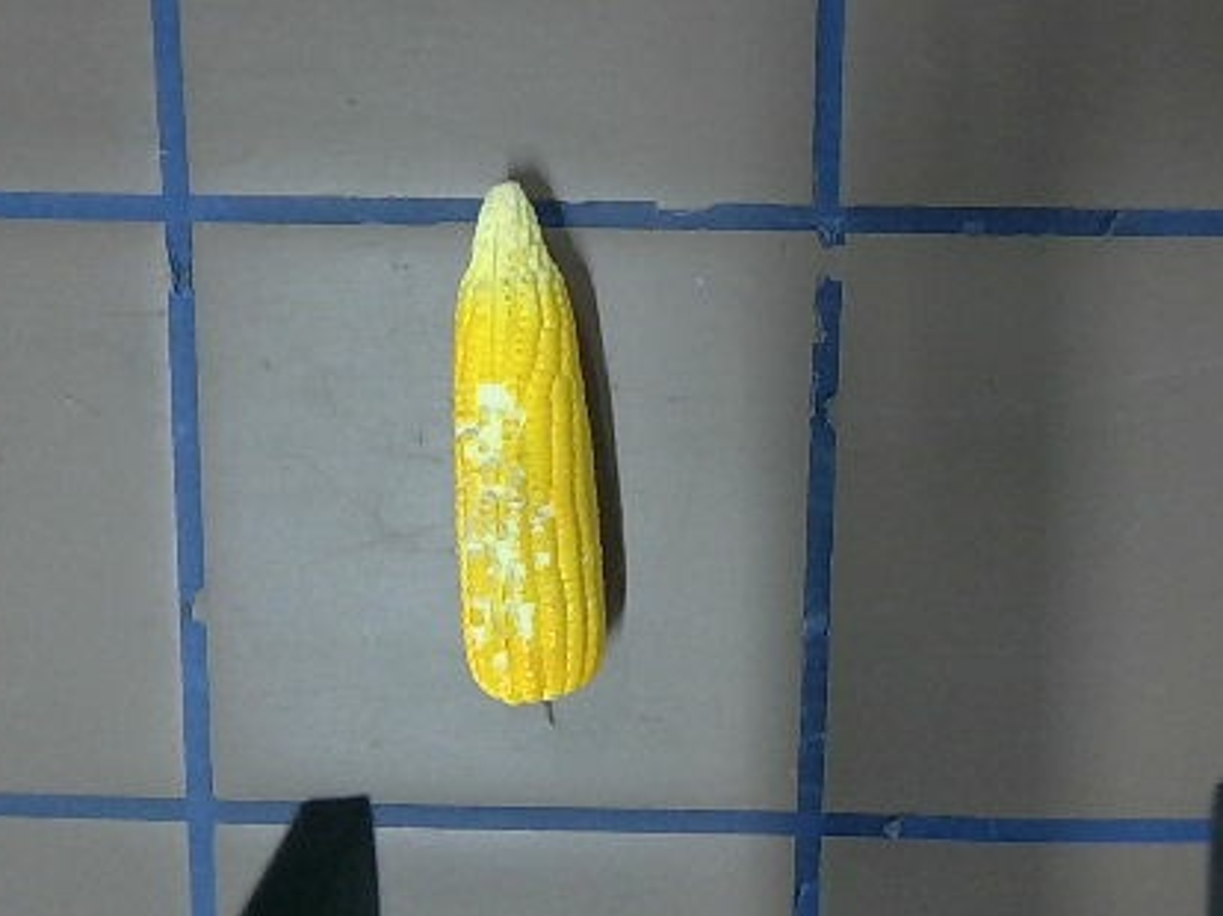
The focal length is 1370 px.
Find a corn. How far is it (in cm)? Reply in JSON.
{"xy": [521, 403], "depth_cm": 47.0}
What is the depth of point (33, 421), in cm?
51.5
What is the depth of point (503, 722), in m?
0.534
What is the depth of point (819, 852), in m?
0.541
